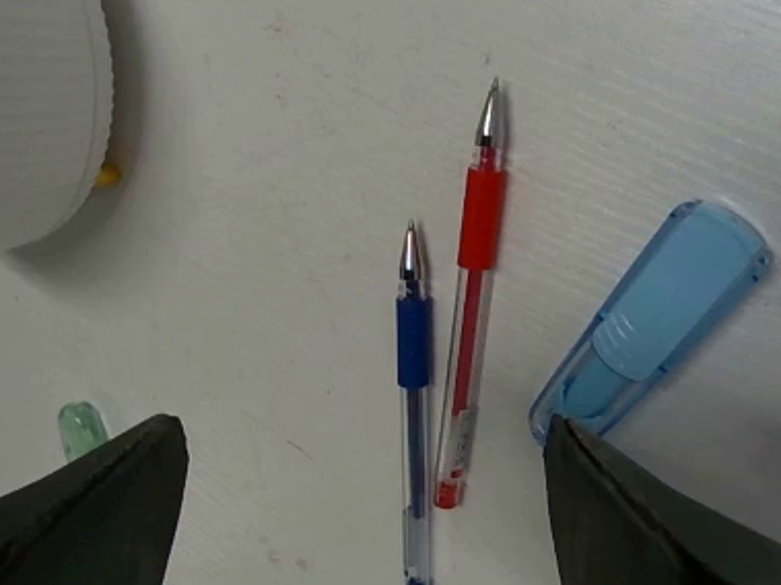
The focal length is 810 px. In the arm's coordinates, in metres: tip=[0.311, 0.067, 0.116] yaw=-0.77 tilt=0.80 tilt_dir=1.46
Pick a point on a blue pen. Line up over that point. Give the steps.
Blue pen: at (413, 406)
Where the gripper would land: (570, 317)
Error right in the image: about -0.051 m
Error up in the image: about -0.037 m
Image right, in the arm's axes = (cos(yaw), sin(yaw)) = (cos(-0.77), sin(-0.77)) = (0.718, -0.696)
Image up, in the arm's axes = (-sin(yaw), cos(yaw)) = (0.696, 0.718)
Move = error right * image right + error up * image up = -0.051 * (0.718, -0.696) + (-0.037) * (0.696, 0.718) = (-0.062, 0.009) m
Target = tip + move = (0.311, 0.067) + (-0.062, 0.009) = (0.249, 0.076) m
Distance to move = sqrt((-0.062)^2 + 0.009^2) = 0.063 m
Lined up before moving (within 0.02 m)? 0.063 >= 0.02, so no
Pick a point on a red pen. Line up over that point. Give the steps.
Red pen: at (470, 324)
Where the gripper would land: (570, 317)
Error right in the image: about -0.030 m
Error up in the image: about -0.006 m
Image right, in the arm's axes = (cos(yaw), sin(yaw)) = (cos(-0.77), sin(-0.77)) = (0.718, -0.696)
Image up, in the arm's axes = (-sin(yaw), cos(yaw)) = (0.696, 0.718)
Move = error right * image right + error up * image up = -0.030 * (0.718, -0.696) + (-0.006) * (0.696, 0.718) = (-0.026, 0.017) m
Target = tip + move = (0.311, 0.067) + (-0.026, 0.017) = (0.285, 0.084) m
Distance to move = sqrt((-0.026)^2 + 0.017^2) = 0.031 m
Lined up before moving (within 0.02 m)? 0.031 >= 0.02, so no
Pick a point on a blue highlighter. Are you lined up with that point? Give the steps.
Blue highlighter: at (650, 320)
Where the gripper would land: (570, 317)
Error right in the image: about 0.026 m
Error up in the image: about 0.006 m
Image right, in the arm's axes = (cos(yaw), sin(yaw)) = (cos(-0.77), sin(-0.77)) = (0.718, -0.696)
Image up, in the arm's axes = (-sin(yaw), cos(yaw)) = (0.696, 0.718)
Move = error right * image right + error up * image up = 0.026 * (0.718, -0.696) + 0.006 * (0.696, 0.718) = (0.023, -0.014) m
Target = tip + move = (0.311, 0.067) + (0.023, -0.014) = (0.334, 0.053) m
Distance to move = sqrt(0.023^2 + (-0.014)^2) = 0.027 m
Lined up (within 0.02 m)? 0.027 >= 0.02, so no
